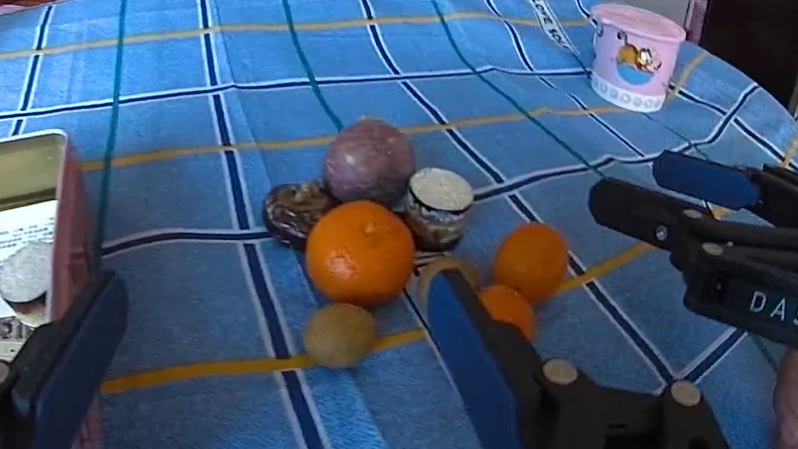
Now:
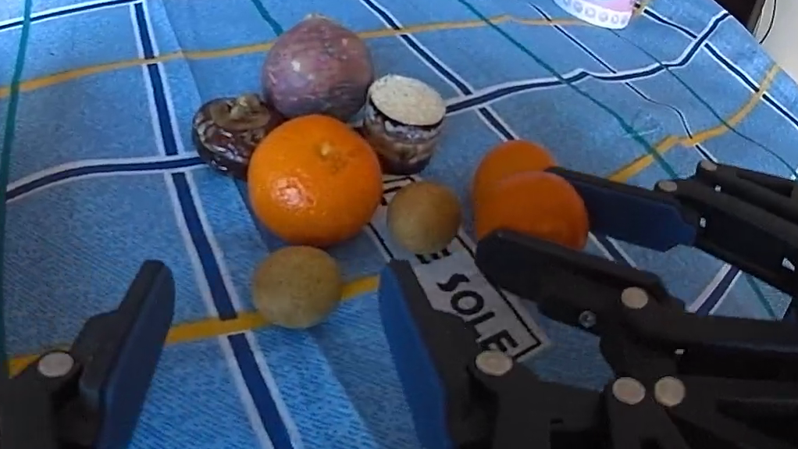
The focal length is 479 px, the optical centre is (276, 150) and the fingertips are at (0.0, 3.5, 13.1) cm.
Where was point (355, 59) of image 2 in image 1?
[399, 155]
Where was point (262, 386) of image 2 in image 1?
[306, 411]
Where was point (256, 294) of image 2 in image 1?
[306, 340]
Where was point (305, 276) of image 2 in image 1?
[346, 326]
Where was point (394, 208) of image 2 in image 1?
[425, 277]
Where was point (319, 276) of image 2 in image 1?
[357, 326]
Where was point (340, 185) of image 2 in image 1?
[378, 257]
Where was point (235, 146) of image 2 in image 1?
[297, 224]
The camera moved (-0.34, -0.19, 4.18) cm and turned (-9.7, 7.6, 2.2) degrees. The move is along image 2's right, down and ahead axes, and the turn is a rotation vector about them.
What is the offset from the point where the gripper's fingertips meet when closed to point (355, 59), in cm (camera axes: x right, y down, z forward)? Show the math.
In image 1: (399, 155)
Lens distortion: small
Without the rotation = (399, 155) rotated by (9.7, -7.6, -2.2) degrees = (333, 71)
Disparity in x = 333 − 355 = -22 px
Pixels from centre = 333 − 276 = 57 px
Depth = (focal length × move right − pixels from centre × move ahead) ÷ disparity = (479 × (-0.34) − 57 × 4.18) ÷ (-22) = (-162.86 − 238.26) ÷ (-22) = -401.12 ÷ (-22) = 18.2 cm
Right of the camera = (x − centre x) × depth ÷ focal length = (355 − 276) × 18.2 ÷ 479 = 3.0 cm
Down from the camera = (y − centre y) × depth ÷ focal length = (59 − 150) × 18.2 ÷ 479 = -3.5 cm
Offset = (right, down, depth) − fingertips = (3.0, -3.5, 18.2) − (0.0, 3.5, 13.1) = (3.0, -7.0, 5.1) cm
Between the fingers? no
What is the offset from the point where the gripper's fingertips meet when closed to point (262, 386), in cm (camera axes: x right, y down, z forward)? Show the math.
In image 1: (306, 411)
Lens distortion: too large to triangulate
Depth ≈ 12.6 cm
Right of the camera ≈ -0.4 cm
Down from the camera ≈ 6.8 cm
Offset = (right, down, depth) − fingertips = (-0.4, 6.8, 12.6) − (0.0, 3.5, 13.1) = (-0.4, 3.3, -0.5) cm
Between the fingers? no
